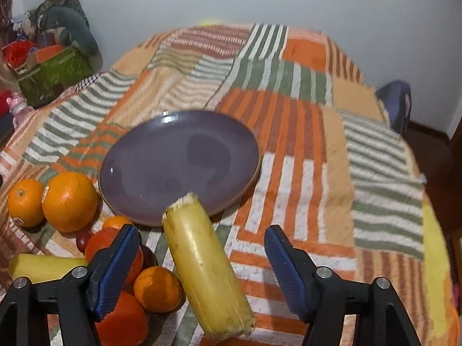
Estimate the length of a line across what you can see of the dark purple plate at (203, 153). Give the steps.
Physical size ≈ 18.9 cm
Edges: (99, 181), (259, 149)
Size in the image = √((259 - 99)² + (181 - 149)²) = 163 px
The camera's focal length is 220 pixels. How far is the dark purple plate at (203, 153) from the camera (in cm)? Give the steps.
Distance from the camera = focal length · physical size / size in the image = 220 · 18.9 / 163 = 25.5 cm
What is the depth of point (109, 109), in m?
0.393
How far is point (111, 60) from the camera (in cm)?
141.6
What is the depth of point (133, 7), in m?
1.075
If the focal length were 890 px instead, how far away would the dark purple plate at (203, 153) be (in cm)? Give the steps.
Distance from the camera = focal length · physical size / size in the image = 890 · 18.9 / 163 = 103.2 cm
